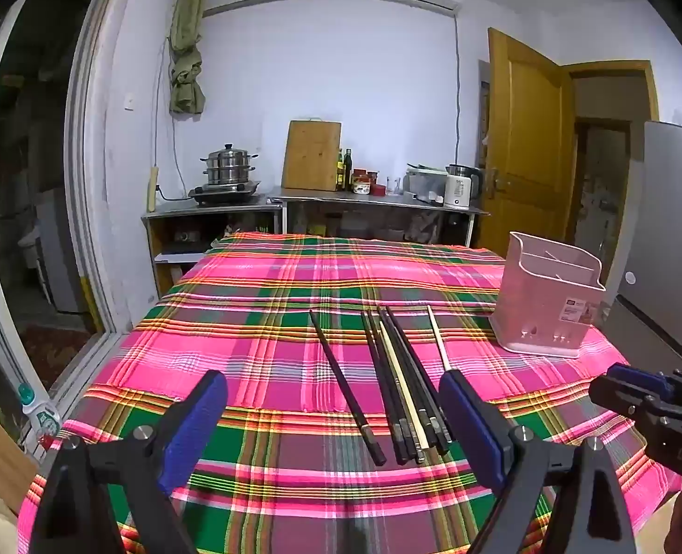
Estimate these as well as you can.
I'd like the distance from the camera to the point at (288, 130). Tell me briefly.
Roughly 156.7 cm from the viewpoint.

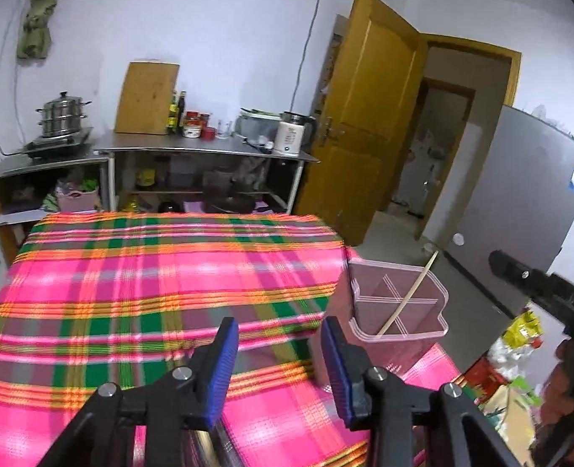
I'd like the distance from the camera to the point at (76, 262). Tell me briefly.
Roughly 34.2 cm from the viewpoint.

